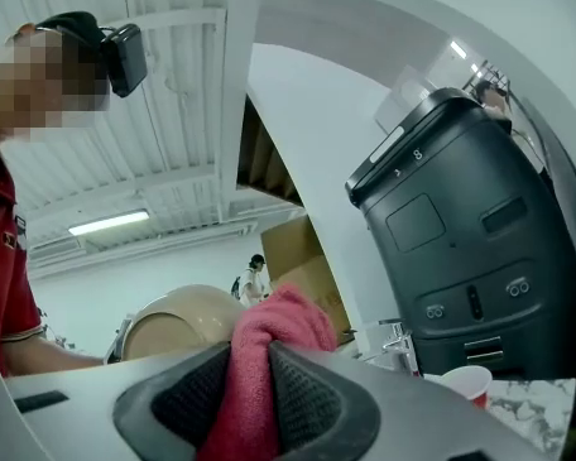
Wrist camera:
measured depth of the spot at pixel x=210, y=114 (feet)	6
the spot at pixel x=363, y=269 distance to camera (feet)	3
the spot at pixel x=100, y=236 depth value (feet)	8
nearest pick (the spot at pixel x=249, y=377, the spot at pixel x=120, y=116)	spot at pixel x=249, y=377
